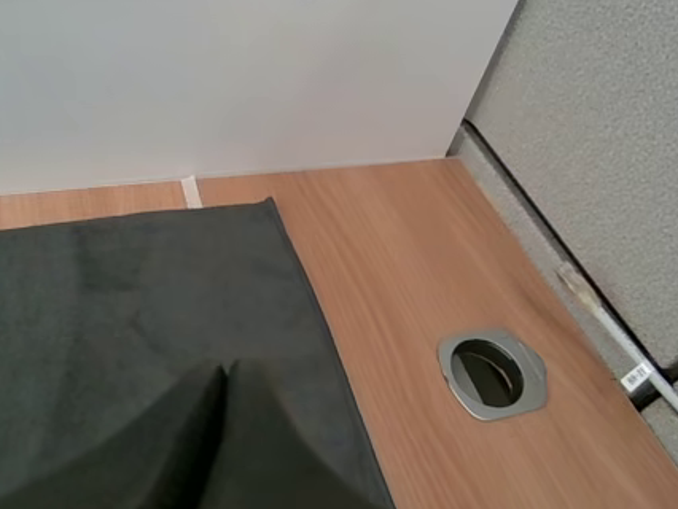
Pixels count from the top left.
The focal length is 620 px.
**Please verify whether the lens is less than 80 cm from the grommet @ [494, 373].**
yes

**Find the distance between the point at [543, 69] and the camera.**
58.5 cm

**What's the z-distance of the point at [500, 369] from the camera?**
52.8 cm

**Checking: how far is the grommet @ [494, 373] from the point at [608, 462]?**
10.6 cm

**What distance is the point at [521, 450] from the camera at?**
48.8 cm

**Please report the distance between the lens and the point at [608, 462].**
50.1 cm

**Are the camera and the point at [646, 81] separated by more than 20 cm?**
yes

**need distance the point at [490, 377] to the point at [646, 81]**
26.8 cm

